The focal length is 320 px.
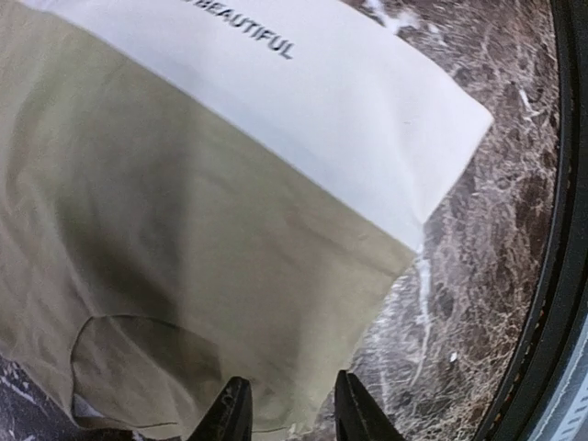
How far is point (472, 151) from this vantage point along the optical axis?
0.119 m

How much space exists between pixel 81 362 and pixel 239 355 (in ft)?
0.322

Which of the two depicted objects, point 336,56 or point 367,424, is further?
point 336,56

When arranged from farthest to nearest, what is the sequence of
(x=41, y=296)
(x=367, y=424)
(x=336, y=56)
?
(x=41, y=296) > (x=336, y=56) > (x=367, y=424)

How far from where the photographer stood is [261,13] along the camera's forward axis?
0.374ft

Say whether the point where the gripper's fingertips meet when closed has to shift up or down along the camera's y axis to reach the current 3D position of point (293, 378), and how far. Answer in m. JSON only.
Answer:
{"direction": "down", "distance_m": 0.020}

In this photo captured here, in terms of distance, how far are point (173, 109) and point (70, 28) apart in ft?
0.277

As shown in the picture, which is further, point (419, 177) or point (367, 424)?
point (419, 177)

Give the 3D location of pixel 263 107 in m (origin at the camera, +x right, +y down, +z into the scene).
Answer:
(-0.009, -0.045, 0.120)

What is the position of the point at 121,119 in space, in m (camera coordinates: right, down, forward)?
(-0.073, -0.045, 0.123)

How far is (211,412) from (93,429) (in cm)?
16.5

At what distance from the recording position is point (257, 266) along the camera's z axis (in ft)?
0.426

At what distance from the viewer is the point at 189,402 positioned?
0.142m

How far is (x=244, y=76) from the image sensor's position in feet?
0.389

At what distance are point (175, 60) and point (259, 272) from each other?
3.88 inches

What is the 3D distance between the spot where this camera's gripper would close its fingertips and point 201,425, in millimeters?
38

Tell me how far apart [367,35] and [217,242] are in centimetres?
10.8

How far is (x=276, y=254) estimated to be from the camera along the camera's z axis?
0.423 ft

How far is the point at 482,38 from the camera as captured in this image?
111mm

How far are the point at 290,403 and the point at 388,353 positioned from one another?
0.179 feet

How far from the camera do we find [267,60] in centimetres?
11.7

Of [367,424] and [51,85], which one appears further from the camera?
[51,85]

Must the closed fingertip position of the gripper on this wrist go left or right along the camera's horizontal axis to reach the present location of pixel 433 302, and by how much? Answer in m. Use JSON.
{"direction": "right", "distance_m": 0.064}

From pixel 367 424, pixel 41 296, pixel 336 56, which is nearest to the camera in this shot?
pixel 367 424

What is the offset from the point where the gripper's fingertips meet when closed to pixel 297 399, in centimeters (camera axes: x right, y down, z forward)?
(0.3, 3.4, 4.7)

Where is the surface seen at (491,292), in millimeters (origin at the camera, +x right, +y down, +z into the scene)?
(100, 34, 128)

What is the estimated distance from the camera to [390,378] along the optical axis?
0.136 m
